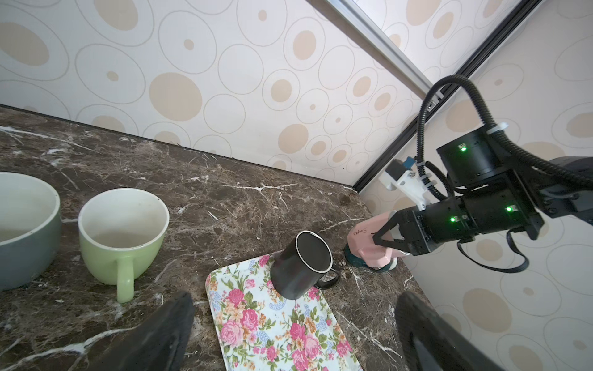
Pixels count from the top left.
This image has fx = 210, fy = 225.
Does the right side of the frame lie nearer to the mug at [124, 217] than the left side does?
no
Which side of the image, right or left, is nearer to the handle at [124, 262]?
left
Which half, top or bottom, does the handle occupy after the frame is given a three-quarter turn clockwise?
bottom
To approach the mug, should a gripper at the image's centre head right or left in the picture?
left
